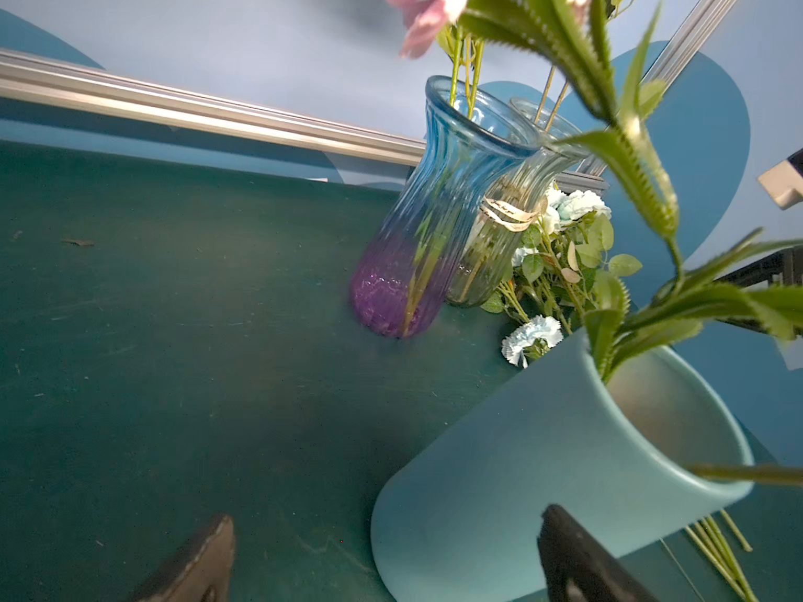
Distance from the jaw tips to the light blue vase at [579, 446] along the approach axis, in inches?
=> 1.0
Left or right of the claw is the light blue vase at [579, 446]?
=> right
